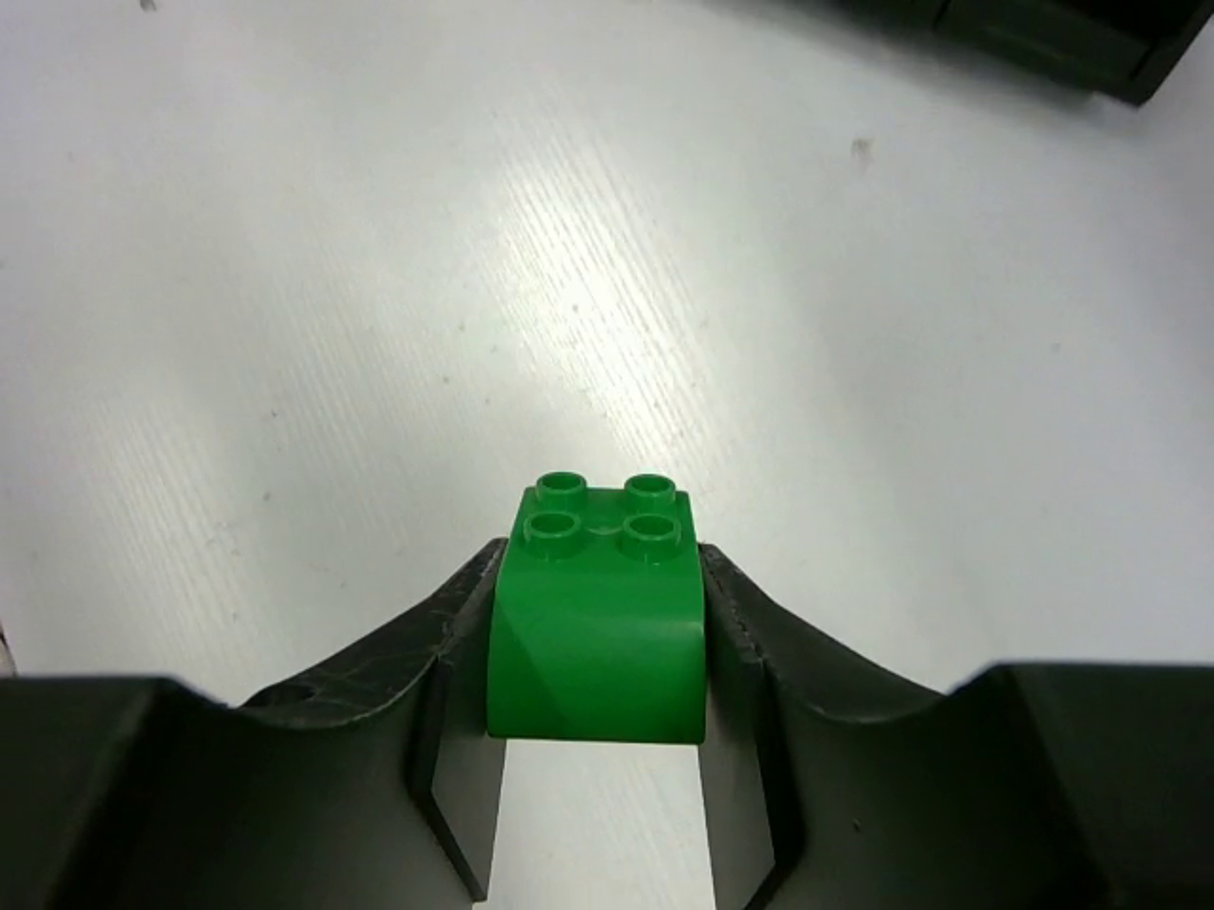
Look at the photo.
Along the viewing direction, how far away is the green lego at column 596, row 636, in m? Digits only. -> 0.110
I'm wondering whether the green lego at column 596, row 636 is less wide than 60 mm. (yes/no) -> yes
